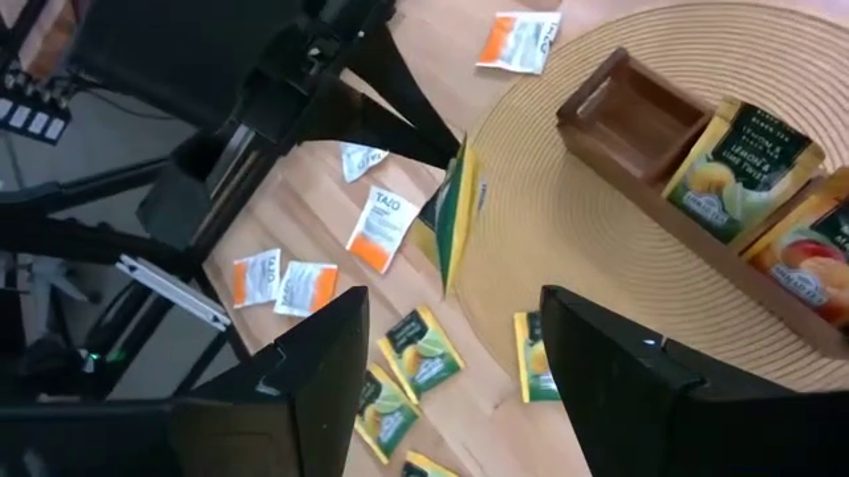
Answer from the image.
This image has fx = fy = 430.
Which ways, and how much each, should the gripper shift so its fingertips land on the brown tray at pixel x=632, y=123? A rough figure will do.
Looks like 0.16 m to the right, 0.02 m up and 0.26 m forward.
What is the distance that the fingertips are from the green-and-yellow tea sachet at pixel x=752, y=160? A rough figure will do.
I estimate 0.27 m.
